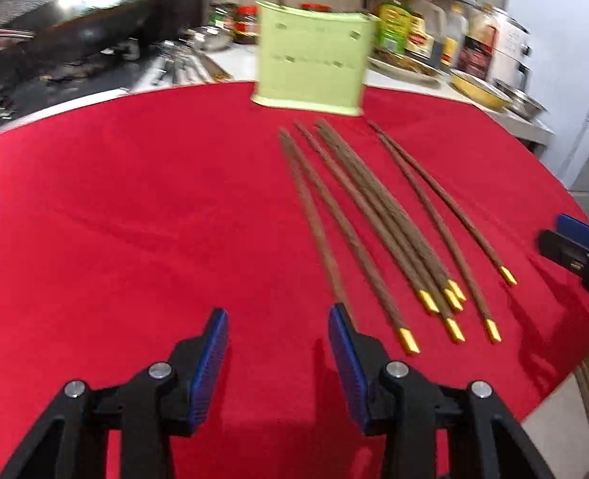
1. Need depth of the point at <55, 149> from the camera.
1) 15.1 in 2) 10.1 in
2) 10.1 in
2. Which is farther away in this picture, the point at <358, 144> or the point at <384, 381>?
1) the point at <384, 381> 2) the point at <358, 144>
2) the point at <358, 144>
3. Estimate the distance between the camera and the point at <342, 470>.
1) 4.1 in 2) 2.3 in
1) 4.1 in
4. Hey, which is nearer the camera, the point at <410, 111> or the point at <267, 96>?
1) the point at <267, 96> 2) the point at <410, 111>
1) the point at <267, 96>
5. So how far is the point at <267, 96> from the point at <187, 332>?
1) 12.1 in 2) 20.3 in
1) 12.1 in
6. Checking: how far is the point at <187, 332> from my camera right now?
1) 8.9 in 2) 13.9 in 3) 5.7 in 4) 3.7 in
3) 5.7 in
